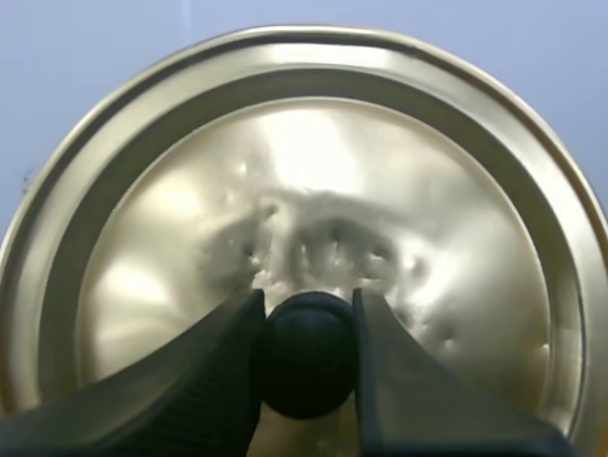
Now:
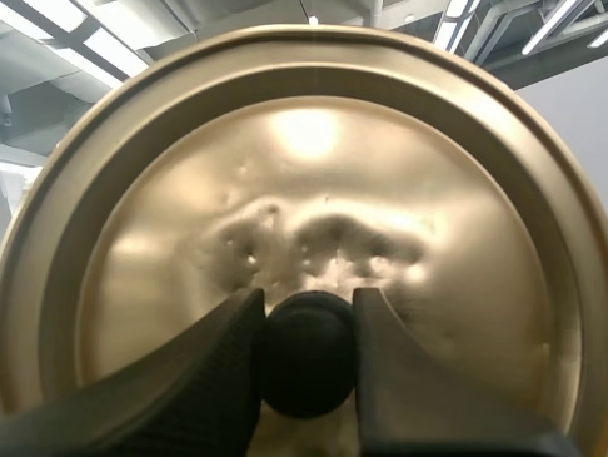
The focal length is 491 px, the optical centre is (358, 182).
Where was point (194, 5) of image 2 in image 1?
out of view
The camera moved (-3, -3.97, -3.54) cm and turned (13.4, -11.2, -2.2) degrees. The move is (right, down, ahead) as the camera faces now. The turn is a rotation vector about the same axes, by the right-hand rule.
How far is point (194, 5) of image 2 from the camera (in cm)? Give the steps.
Match in image 1: out of view, so can't triangulate
Depth by eye ≈ 254.4 cm
